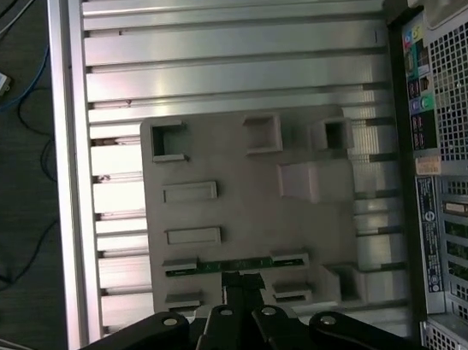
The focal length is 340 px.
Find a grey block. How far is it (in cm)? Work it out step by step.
Pixel: (205, 190)
Opposite edges: (163, 194), (217, 190)
Span in the image = sqrt((217 - 163)**2 + (194 - 190)**2) = 54 px
Actual span ~ 5.5 cm
Distance from the camera = focal length * actual span / span in the image = 340 * 5.5 / 54 = 34.6 cm
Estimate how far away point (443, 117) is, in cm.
30.5
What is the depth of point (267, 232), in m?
0.35
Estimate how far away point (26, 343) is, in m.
1.16
